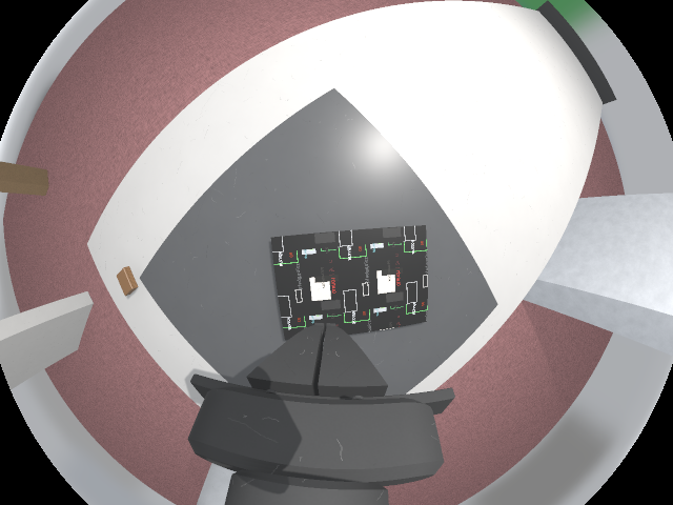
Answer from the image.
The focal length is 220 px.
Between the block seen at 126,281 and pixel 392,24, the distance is 0.617 m.
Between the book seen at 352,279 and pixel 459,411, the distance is 1.558 m.
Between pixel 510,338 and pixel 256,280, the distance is 1.546 m.
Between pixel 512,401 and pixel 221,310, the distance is 2.206 m.
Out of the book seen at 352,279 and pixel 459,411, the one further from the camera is pixel 459,411.
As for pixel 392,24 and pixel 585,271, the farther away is pixel 585,271.
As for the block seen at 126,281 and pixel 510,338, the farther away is pixel 510,338.
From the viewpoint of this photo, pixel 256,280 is 0.256 m away.
